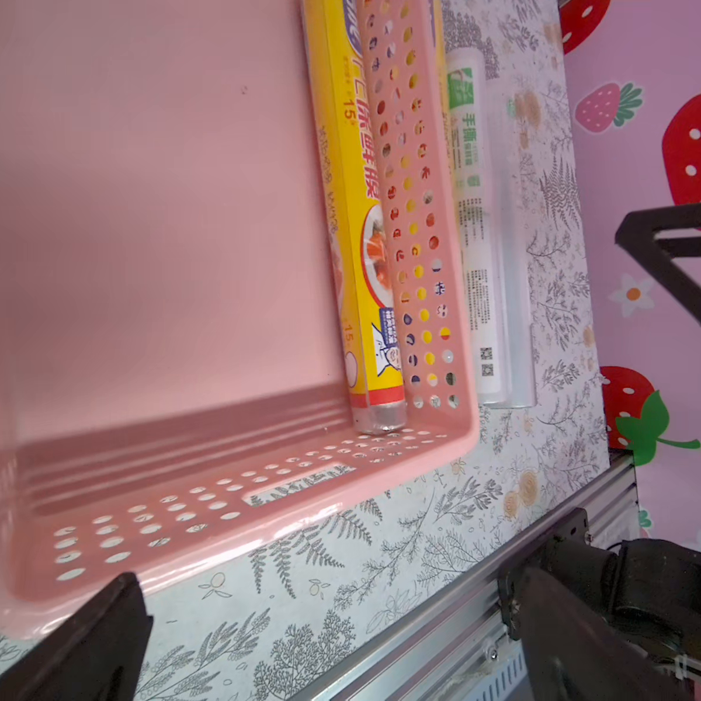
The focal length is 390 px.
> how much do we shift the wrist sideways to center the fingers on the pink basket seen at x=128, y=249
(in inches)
5 in left.
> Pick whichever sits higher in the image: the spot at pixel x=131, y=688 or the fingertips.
The fingertips.
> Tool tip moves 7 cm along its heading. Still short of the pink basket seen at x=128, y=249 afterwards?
Yes.
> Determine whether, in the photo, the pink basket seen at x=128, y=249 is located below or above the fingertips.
Above.
